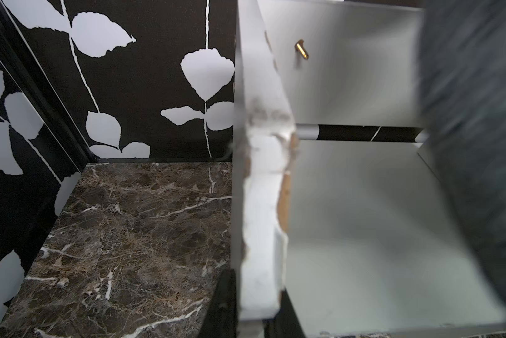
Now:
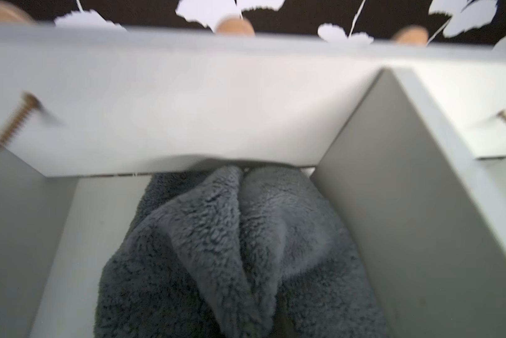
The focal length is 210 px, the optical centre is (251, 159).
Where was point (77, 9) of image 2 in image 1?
[204, 47]
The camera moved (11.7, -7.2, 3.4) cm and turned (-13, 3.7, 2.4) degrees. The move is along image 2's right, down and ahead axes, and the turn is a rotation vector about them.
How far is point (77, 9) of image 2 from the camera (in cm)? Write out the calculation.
Same point in image 1: (204, 47)
Lens distortion: small, but non-square pixels can throw off triangulation
Estimated depth ≈ 27.8 cm
